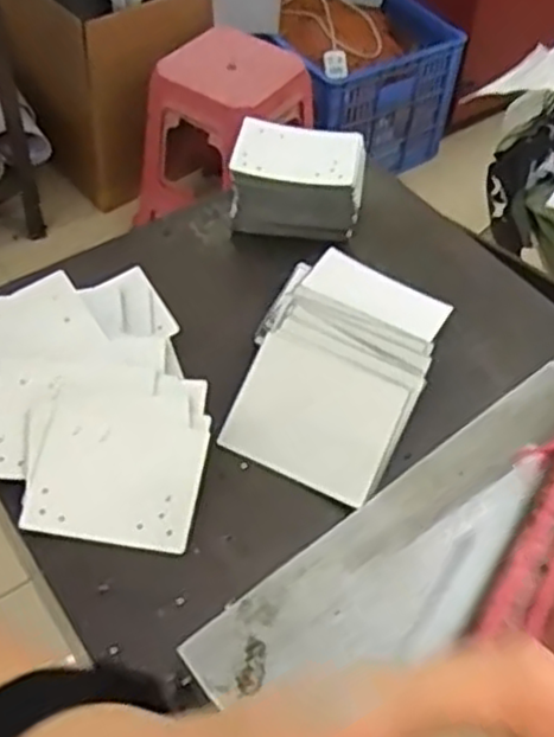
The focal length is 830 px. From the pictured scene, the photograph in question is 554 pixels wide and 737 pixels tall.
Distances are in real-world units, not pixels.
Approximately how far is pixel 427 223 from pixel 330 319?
7.93 inches

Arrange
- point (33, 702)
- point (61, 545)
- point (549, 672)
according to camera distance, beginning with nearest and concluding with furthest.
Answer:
1. point (549, 672)
2. point (33, 702)
3. point (61, 545)

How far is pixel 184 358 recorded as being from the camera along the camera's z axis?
607 millimetres

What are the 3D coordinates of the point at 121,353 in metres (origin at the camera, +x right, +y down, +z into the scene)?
(-0.105, -0.012, 0.581)

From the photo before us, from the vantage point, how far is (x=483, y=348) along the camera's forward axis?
24.47 inches

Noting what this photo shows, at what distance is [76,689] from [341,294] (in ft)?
1.326

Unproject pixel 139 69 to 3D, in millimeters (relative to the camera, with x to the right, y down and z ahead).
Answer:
(-327, -712, 1925)

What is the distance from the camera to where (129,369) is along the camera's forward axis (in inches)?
22.45

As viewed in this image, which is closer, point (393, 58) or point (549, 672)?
point (549, 672)

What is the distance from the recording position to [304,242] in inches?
27.63

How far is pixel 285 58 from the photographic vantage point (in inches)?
70.42

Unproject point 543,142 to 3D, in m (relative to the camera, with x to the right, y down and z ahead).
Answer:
(0.419, -0.353, 1.240)

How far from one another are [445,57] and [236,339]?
1712mm

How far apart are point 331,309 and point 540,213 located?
0.727 metres

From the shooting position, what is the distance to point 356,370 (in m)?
0.565

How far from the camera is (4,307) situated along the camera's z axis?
594mm

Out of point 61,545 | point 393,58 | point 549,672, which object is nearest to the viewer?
point 549,672

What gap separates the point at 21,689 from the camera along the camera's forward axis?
9.97 inches

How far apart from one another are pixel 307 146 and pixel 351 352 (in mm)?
204

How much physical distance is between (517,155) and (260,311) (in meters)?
0.833

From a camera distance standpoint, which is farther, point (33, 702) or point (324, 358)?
point (324, 358)

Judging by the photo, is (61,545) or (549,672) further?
(61,545)

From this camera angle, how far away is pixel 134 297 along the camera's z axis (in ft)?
2.111
